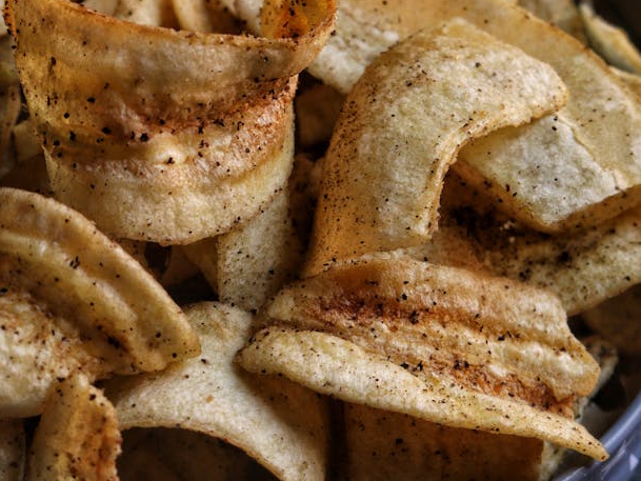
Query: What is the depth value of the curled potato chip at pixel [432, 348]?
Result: 363 mm
